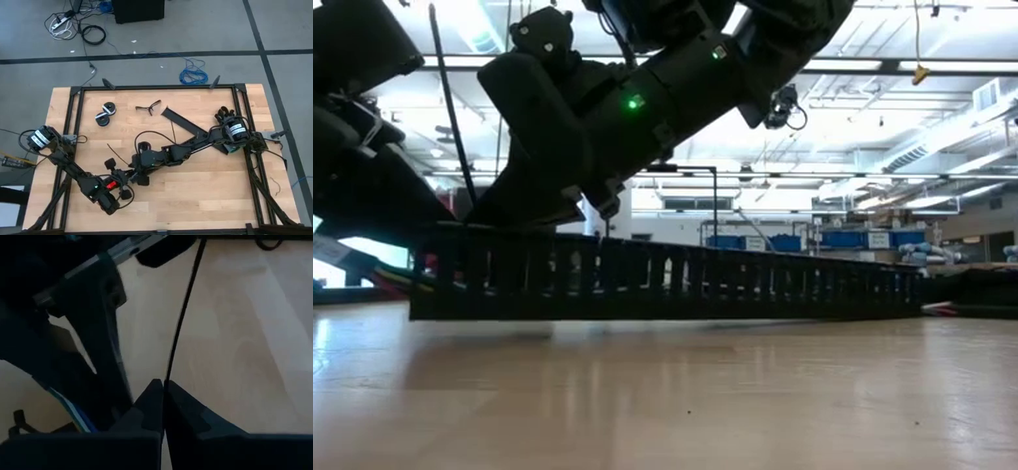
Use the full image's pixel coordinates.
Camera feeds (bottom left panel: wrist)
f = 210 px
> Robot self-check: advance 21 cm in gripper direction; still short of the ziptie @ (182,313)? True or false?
False.
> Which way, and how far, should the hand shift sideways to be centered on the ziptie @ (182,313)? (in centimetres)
3.1 cm right.
